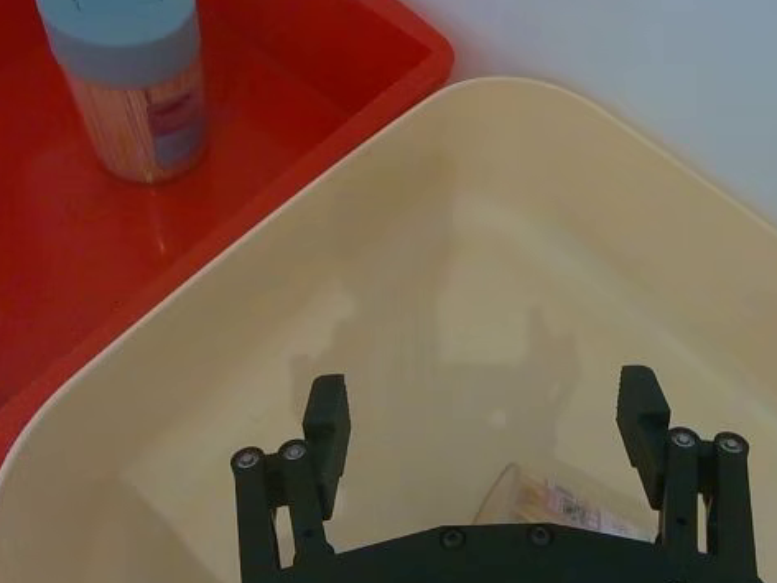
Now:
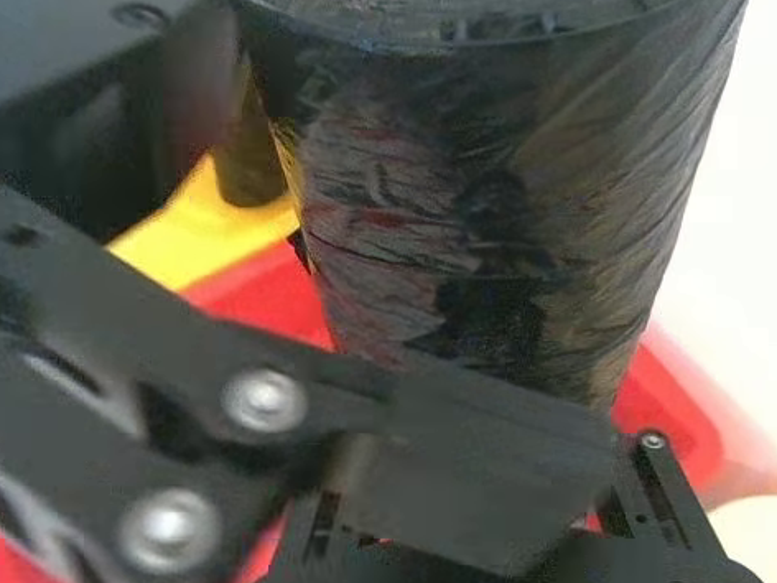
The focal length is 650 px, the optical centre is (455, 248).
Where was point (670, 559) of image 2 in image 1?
on the gripper
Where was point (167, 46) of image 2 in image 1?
out of view
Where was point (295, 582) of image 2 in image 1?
on the gripper
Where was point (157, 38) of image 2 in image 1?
out of view
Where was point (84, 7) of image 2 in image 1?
out of view
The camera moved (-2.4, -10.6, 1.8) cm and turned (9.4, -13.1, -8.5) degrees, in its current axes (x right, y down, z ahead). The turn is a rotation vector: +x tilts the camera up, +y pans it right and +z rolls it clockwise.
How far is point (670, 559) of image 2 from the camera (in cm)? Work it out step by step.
Same point in image 1: it moves with the camera, so can't triangulate
Depth by eye ≈ 9.0 cm
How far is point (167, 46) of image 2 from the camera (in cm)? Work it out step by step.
Same point in image 1: out of view, so can't triangulate
Depth by eye ≈ 9.2 cm
